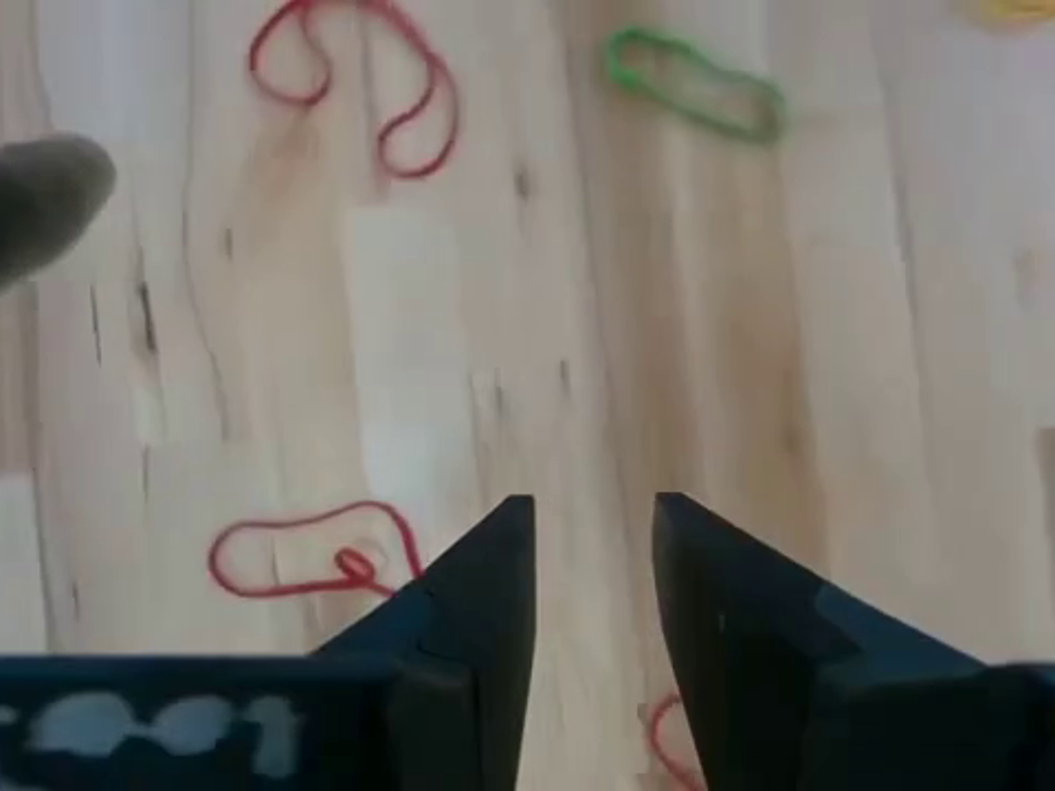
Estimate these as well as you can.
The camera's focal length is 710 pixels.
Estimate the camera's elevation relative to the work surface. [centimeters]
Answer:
about 27.2 centimetres
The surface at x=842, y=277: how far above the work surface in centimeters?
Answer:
about 0.0 centimetres
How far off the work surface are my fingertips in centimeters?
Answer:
about 16.2 centimetres
